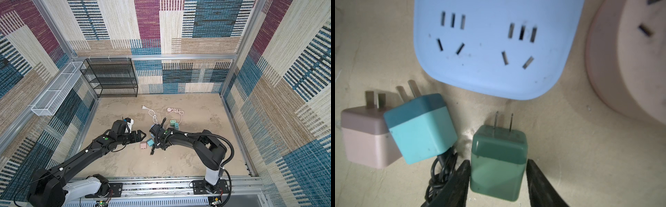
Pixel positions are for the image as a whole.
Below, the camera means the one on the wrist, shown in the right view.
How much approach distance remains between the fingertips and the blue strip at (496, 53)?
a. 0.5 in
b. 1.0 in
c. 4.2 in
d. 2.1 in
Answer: a
